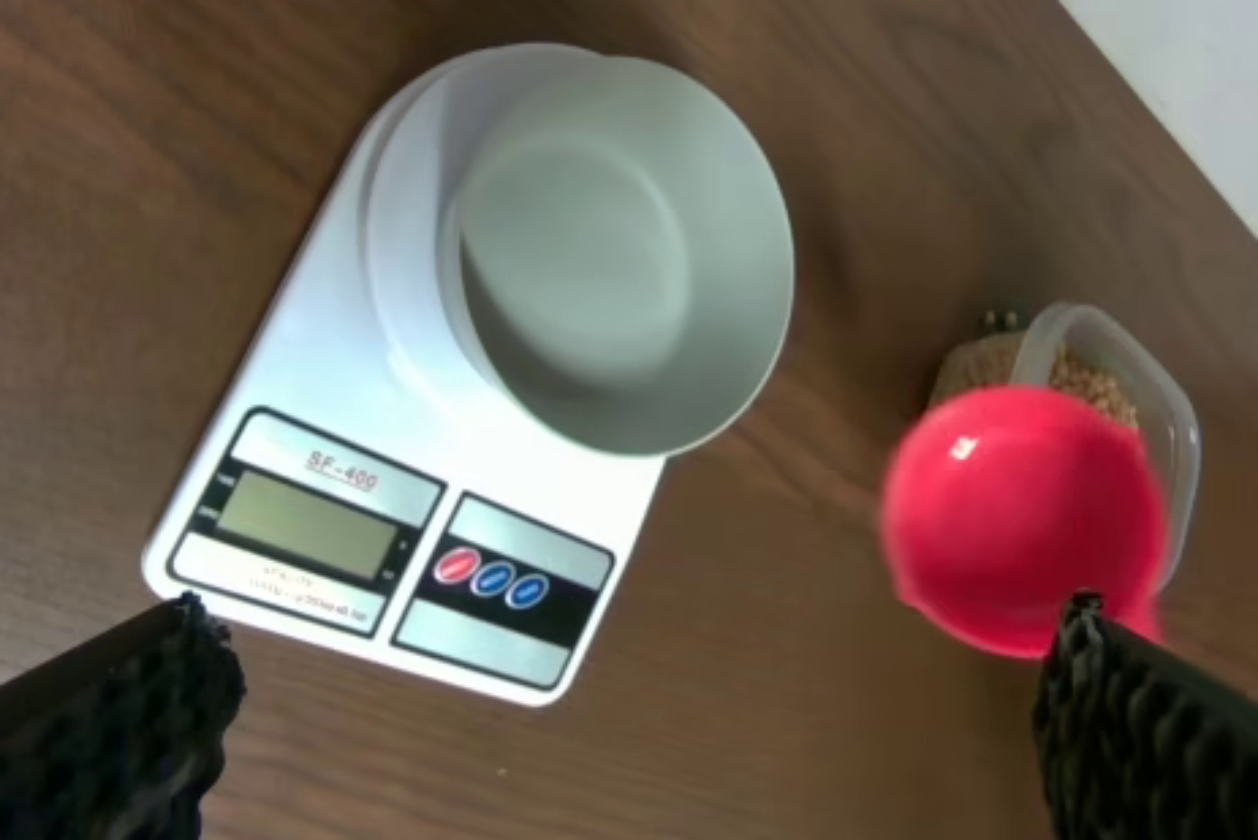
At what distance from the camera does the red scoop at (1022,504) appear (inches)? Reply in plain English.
Along the camera's viewing axis, the red scoop at (1022,504) is 9 in out.
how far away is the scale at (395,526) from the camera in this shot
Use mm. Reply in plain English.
Looking through the camera, the scale at (395,526) is about 286 mm away.
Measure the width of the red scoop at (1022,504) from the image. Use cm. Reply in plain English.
In reality, the red scoop at (1022,504) is 6 cm wide.
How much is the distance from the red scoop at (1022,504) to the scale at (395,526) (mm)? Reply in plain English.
distance from the red scoop at (1022,504) to the scale at (395,526) is roughly 189 mm
